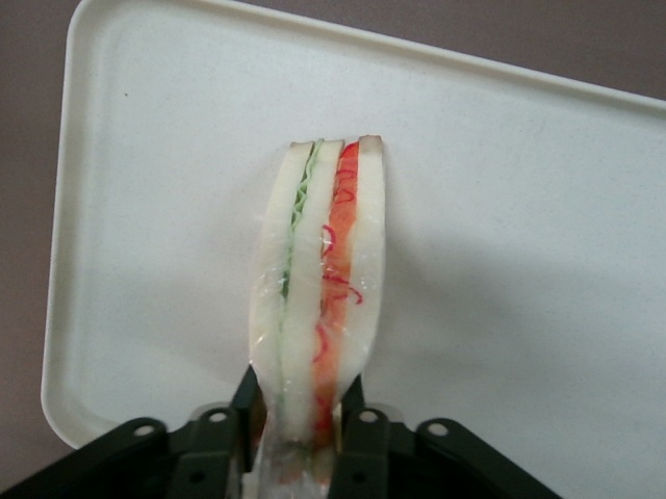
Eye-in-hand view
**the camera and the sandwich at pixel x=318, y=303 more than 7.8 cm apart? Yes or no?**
yes

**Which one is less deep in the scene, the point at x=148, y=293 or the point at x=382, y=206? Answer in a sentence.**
The point at x=382, y=206 is nearer the lens.

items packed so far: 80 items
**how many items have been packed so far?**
80 items have been packed so far.

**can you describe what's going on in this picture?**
a black two-fingered gripper is at the bottom of the view, with a sandwich in clear wrap between its jaws. the sandwich has white bread with green and orange-red layers inside. behind it is an off-white tray with rounded corners on a brownish surface.

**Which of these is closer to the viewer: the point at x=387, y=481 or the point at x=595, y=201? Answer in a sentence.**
The point at x=387, y=481 is in front.

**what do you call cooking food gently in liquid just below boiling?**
simmering

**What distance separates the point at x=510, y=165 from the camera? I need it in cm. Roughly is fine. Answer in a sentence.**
It's about 20 cm away.

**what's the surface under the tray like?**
it's a plain brownish-grey surface.

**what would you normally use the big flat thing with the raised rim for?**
carrying or serving food

